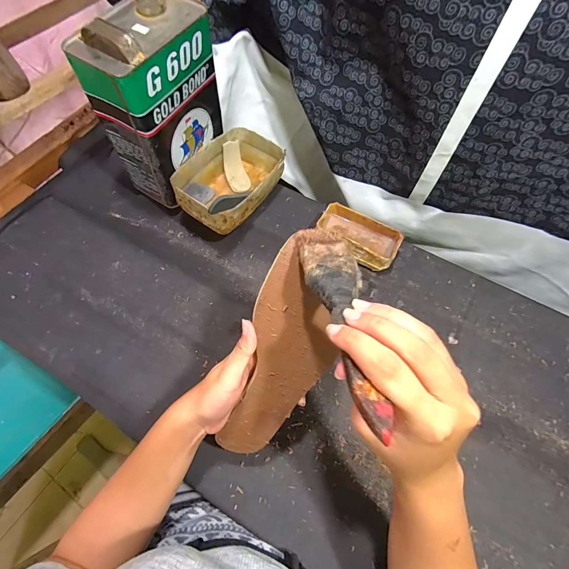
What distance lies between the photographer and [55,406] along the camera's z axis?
2.072 ft

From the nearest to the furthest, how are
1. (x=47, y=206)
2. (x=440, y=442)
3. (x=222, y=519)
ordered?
(x=440, y=442) → (x=222, y=519) → (x=47, y=206)

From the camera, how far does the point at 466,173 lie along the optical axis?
58.3 centimetres

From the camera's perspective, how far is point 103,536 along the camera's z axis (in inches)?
11.25

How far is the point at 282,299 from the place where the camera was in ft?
0.91

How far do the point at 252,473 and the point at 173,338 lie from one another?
0.675 feet

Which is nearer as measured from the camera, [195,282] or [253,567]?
[253,567]

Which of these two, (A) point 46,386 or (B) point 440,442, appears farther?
(A) point 46,386

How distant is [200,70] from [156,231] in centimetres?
26.2

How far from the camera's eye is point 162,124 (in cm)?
44.2

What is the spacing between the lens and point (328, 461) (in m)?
0.41

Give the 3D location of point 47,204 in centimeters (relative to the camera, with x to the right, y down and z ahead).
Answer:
(-41.8, -14.0, 55.5)

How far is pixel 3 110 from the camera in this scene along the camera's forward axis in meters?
0.41

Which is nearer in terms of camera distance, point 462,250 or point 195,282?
point 195,282

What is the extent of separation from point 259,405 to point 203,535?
0.17 metres

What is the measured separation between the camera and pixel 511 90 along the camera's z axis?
0.47 meters

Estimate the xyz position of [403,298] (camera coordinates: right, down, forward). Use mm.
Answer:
(180, 22, 520)

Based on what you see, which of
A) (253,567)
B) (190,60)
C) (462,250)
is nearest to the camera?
(253,567)

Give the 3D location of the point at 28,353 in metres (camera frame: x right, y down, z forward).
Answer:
(-0.359, 0.097, 0.439)

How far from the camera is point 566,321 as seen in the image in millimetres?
516

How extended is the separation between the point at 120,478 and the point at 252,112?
72.8 centimetres

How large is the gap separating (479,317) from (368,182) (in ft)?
1.09

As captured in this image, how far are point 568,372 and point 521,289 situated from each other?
1.132 feet
